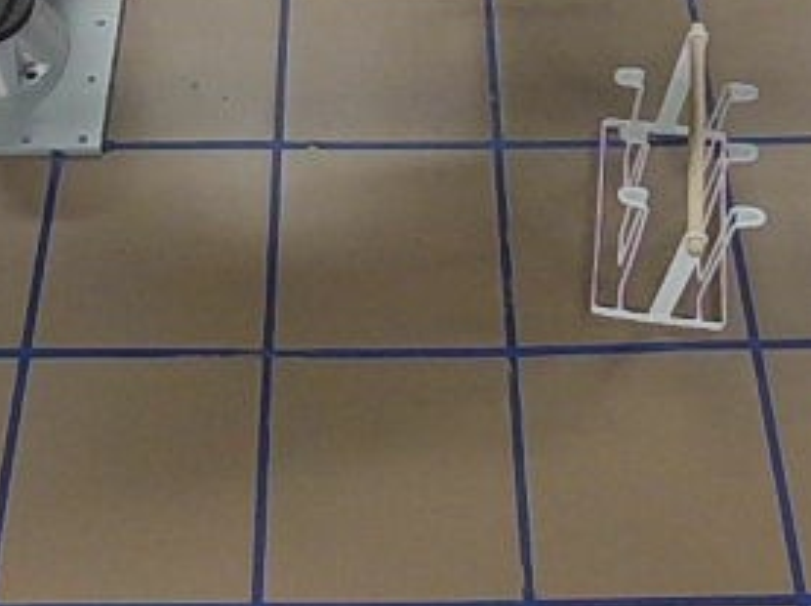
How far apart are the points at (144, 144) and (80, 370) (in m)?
0.262
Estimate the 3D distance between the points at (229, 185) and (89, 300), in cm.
18.7
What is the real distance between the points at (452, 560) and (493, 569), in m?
0.037
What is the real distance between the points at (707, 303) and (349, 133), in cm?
41.4
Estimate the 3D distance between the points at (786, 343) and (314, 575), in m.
0.505
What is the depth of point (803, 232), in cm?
112.0
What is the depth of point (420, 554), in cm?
96.4
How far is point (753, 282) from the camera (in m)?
1.095
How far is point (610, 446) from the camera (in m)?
1.011
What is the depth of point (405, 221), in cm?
113.4
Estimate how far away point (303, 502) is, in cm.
99.1
